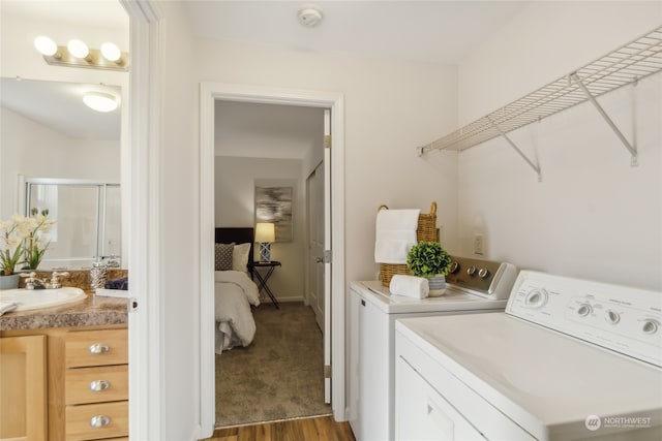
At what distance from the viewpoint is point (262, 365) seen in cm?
270

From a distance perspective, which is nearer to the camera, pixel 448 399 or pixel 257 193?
pixel 448 399

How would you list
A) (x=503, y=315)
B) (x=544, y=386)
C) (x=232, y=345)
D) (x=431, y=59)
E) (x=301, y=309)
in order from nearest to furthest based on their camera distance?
(x=544, y=386) < (x=503, y=315) < (x=431, y=59) < (x=232, y=345) < (x=301, y=309)

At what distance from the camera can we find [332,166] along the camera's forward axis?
1.98 m

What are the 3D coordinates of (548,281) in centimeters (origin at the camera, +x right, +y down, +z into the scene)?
(84, 24, 118)

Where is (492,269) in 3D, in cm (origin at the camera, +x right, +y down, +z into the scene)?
(77, 23, 147)

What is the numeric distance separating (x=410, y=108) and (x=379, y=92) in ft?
0.79

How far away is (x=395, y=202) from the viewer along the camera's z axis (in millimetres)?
2051

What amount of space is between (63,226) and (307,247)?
319cm

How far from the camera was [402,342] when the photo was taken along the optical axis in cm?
116

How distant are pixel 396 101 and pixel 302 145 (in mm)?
2549

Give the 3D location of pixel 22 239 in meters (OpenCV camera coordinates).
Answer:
(-1.72, 0.10, 1.70)

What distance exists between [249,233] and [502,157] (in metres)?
3.81

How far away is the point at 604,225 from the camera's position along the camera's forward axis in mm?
1204

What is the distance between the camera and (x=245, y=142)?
4.32m

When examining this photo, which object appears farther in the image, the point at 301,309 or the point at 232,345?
the point at 301,309

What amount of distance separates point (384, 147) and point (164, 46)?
4.32 feet

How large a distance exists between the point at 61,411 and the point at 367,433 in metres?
1.38

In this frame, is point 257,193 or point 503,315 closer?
point 503,315

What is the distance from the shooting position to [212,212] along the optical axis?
1812 mm

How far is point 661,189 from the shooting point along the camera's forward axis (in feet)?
3.34

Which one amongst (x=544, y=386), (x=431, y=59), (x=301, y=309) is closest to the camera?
(x=544, y=386)

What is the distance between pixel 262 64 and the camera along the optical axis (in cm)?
189
